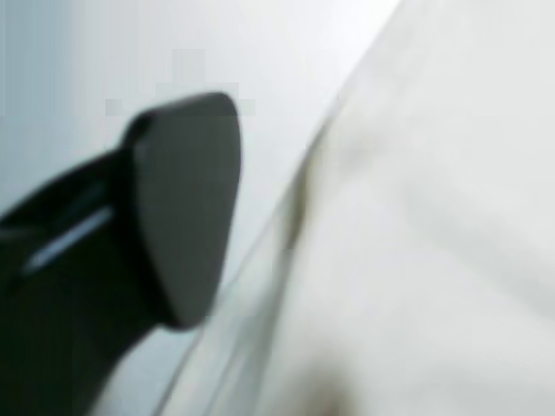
**From the camera, how far is point column 281, row 306? [m] Just the number.**
0.227

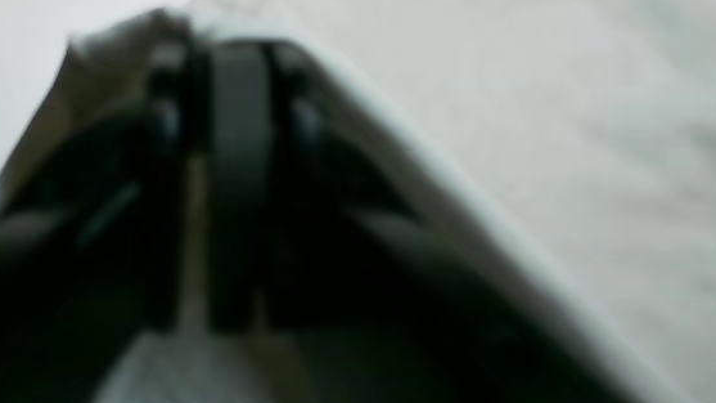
**From the camera, how far is the shirt located at column 660, row 41? [m] Just the number.**
0.297

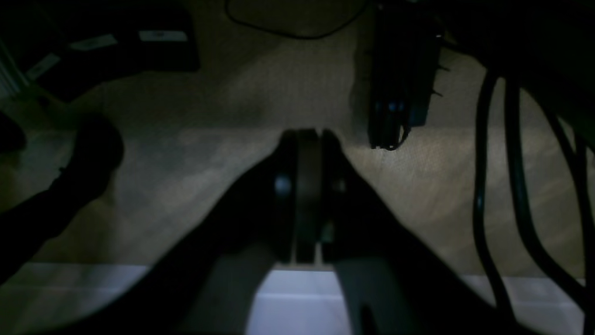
**From the camera, how far is point column 536, row 285? [m] Just the number.**
1.049

